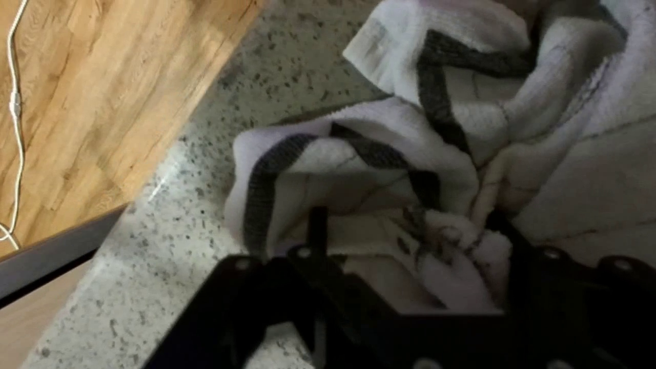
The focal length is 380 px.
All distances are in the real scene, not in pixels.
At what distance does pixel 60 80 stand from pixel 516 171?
1.58m

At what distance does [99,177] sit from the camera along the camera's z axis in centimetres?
137.7

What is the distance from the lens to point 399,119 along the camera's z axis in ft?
0.44

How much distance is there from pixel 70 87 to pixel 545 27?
5.077ft

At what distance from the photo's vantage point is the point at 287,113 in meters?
0.19

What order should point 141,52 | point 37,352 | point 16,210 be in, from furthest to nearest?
point 16,210 > point 141,52 > point 37,352

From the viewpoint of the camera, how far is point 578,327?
0.08 m

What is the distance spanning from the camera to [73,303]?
0.881 feet

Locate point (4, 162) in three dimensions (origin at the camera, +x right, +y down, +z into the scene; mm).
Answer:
(-1292, -89, 1494)

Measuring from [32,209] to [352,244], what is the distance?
184.9 centimetres

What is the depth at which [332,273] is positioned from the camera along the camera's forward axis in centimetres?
10.5

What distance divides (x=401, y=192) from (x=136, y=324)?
0.21 meters

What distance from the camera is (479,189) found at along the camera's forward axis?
0.457ft

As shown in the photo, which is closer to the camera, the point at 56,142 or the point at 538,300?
the point at 538,300

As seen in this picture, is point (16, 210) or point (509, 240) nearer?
point (509, 240)

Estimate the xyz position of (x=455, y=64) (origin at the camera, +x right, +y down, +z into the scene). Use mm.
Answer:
(45, -43, 135)

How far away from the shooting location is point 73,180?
1.42 m
